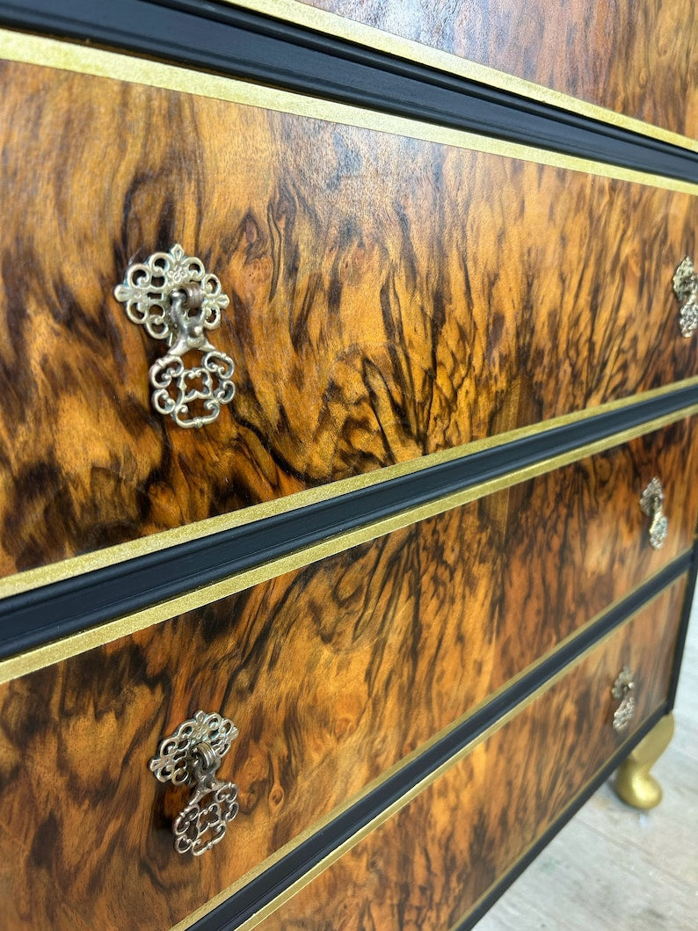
How much more depth does the spot at (374, 759) have than the brass hardware at (183, 328), in centimeters? Round it. Answer in a sentence.
Relative to the camera, the spot at (374, 759) is deeper than the brass hardware at (183, 328) by 17 cm.
Distance of the spot at (180, 100) from the lens, in centimeters? Round it. Answer in a sentence.
From the viewpoint of this photo, the spot at (180, 100) is 55 cm away.
Give me the range from the camera to the spot at (144, 81). Give it in centimeters. Round it. Answer in a sentence.
The spot at (144, 81) appears at a camera distance of 54 cm.
What's the distance from my viewpoint to the spot at (422, 796), in centimeters? Round it. Answer in a sentence.
The camera sees the spot at (422, 796) at a depth of 78 cm.
Tell me how far it is between the brass hardware at (183, 328) and the spot at (144, 81). Give it in centimeters. Round it. Answer in a sentence.
Between the brass hardware at (183, 328) and the spot at (144, 81), the distance is 12 cm.
